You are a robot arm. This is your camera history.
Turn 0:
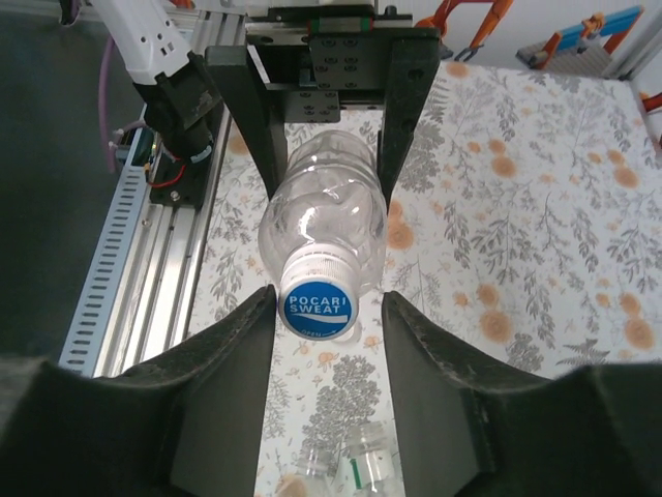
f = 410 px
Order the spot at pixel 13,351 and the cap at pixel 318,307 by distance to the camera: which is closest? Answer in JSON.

{"value": "cap at pixel 318,307"}

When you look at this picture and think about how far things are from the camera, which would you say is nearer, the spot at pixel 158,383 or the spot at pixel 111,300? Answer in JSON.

{"value": "spot at pixel 158,383"}

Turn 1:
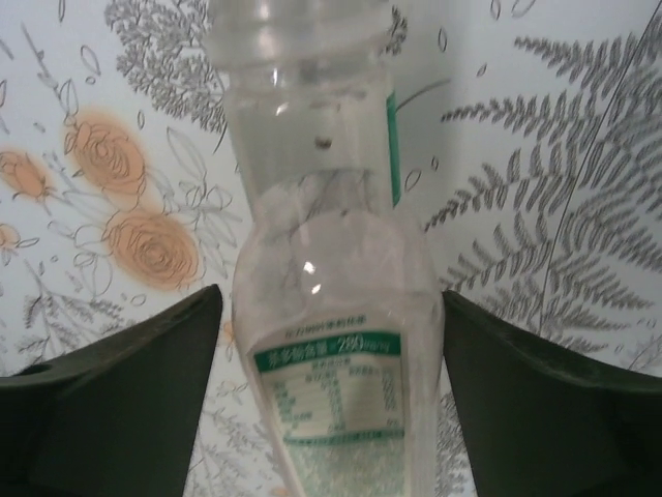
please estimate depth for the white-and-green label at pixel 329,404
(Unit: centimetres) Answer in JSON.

{"value_cm": 11.7}

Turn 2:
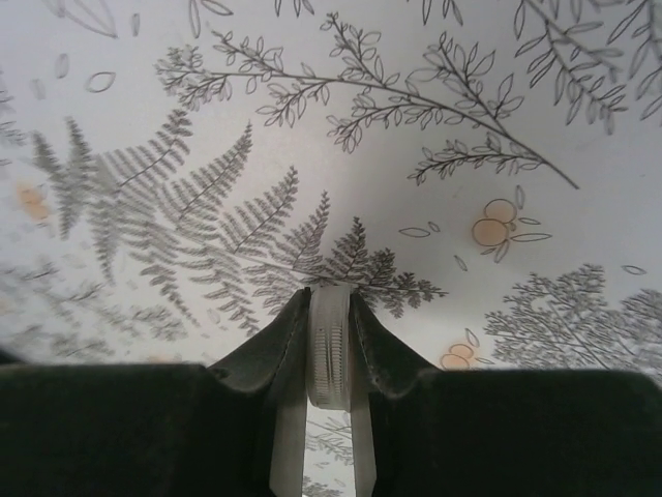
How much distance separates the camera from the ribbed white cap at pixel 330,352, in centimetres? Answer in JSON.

{"value_cm": 13.0}

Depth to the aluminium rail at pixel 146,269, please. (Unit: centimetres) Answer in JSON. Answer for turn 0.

{"value_cm": 50.8}

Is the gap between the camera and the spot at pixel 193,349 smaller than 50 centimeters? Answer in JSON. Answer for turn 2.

{"value": true}

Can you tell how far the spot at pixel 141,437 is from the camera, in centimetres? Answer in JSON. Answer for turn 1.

{"value_cm": 8.9}

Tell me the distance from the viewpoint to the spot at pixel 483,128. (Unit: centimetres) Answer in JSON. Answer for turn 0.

{"value_cm": 66.7}

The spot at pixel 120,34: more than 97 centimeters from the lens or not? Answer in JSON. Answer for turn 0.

{"value": false}

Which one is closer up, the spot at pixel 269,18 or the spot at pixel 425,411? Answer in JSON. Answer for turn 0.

{"value": "spot at pixel 425,411"}

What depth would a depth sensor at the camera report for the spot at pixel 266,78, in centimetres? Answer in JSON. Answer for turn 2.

{"value_cm": 11.3}

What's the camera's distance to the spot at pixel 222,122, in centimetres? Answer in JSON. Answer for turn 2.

{"value_cm": 12.4}

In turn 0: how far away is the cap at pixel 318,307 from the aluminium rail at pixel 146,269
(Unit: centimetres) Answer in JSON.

{"value_cm": 43.2}

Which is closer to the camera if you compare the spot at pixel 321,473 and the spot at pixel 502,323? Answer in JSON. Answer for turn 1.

{"value": "spot at pixel 502,323"}

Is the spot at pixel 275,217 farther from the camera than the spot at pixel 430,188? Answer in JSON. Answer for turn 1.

{"value": false}

